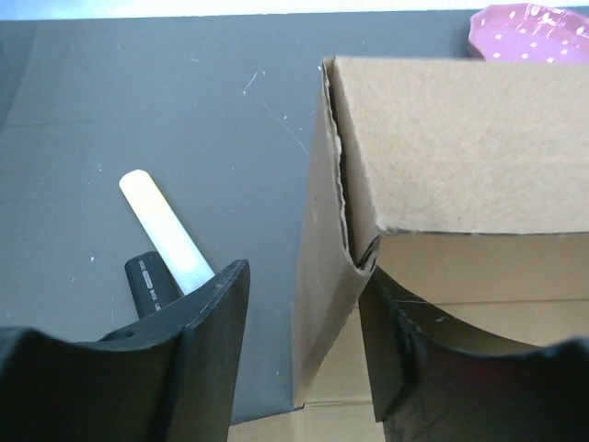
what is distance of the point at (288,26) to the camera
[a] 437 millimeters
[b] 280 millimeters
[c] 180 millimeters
a
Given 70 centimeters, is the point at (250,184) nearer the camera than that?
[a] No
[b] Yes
b
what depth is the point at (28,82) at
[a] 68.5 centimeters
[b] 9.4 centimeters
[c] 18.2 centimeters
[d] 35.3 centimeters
d
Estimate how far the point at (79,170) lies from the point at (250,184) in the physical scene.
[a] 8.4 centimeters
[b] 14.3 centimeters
b
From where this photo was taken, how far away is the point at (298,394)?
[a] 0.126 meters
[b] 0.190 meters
b
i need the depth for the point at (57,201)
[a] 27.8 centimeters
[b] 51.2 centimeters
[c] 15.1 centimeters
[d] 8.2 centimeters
a
